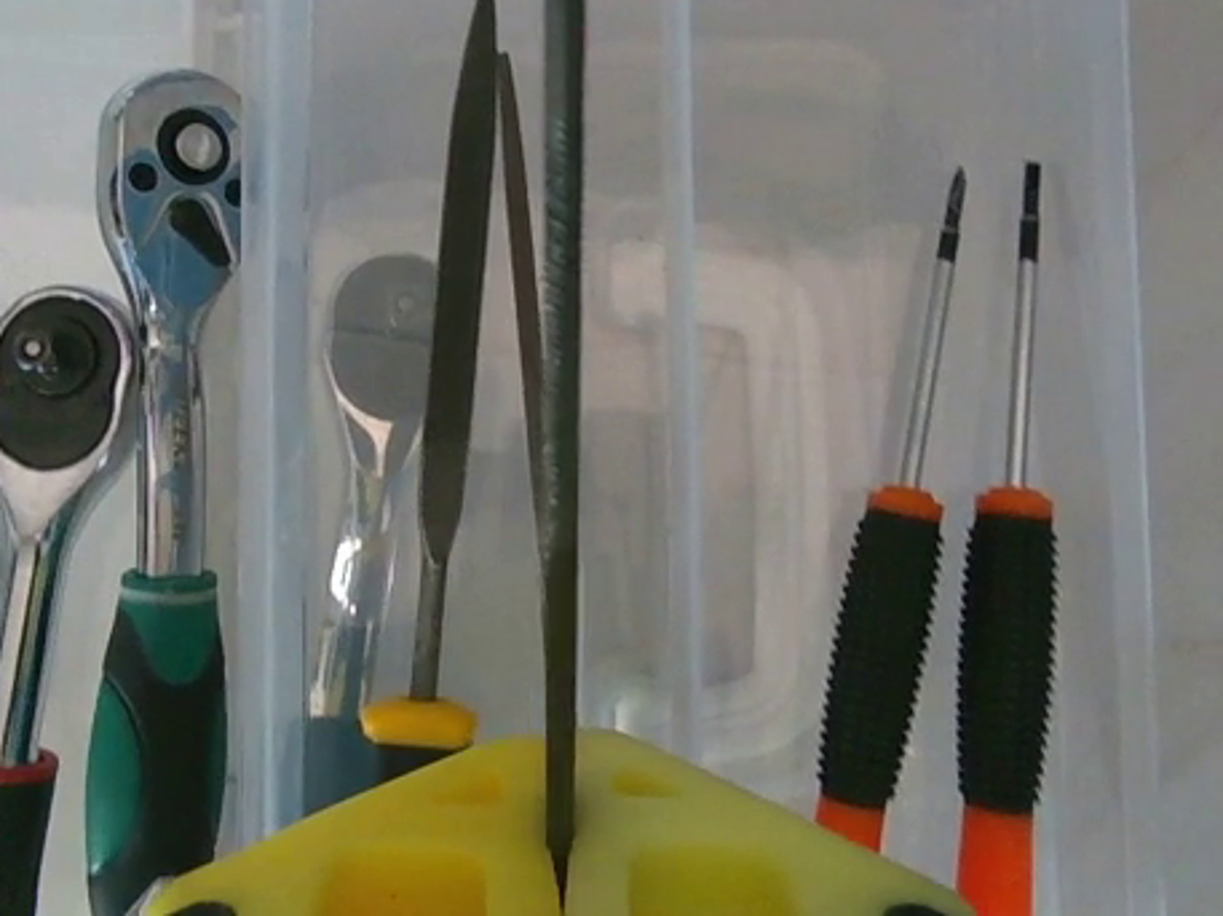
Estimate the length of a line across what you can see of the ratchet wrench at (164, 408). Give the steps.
True span: about 13.9 cm
Opposite edges: (155, 880), (172, 74)
Apparent span = sqrt((172 - 155)^2 + (880 - 74)^2) = 806 px
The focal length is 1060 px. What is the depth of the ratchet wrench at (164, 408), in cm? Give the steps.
Distance from the camera = focal length * true span / apparent span = 1060 * 13.9 / 806 = 18.3 cm
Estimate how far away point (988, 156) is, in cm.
27.2
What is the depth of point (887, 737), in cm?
15.1
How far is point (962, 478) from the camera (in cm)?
26.8
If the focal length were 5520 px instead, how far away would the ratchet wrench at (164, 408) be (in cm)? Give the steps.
Distance from the camera = focal length * true span / apparent span = 5520 * 13.9 / 806 = 95.2 cm
